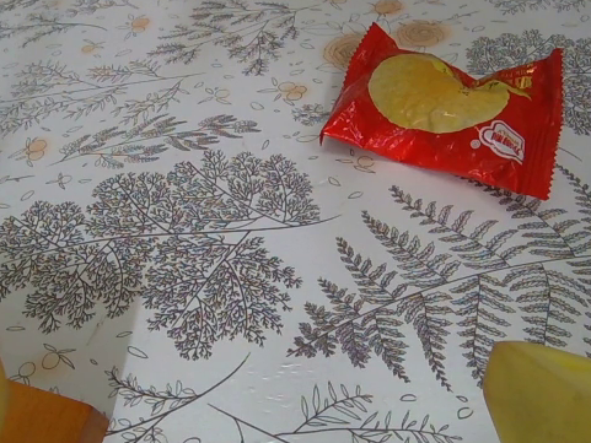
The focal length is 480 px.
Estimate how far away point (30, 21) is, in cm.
37.2
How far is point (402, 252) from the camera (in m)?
0.191
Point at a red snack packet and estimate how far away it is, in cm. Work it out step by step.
Position in the image: (447, 109)
Edge pixels: (348, 71), (561, 127)
Span in the image = sqrt((561 - 348)^2 + (127 - 71)^2) = 220 px
Physical span ≈ 10.0 cm
Depth = focal length * physical span / span in the image = 480 * 10.0 / 220 = 21.8 cm
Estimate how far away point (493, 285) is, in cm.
17.7
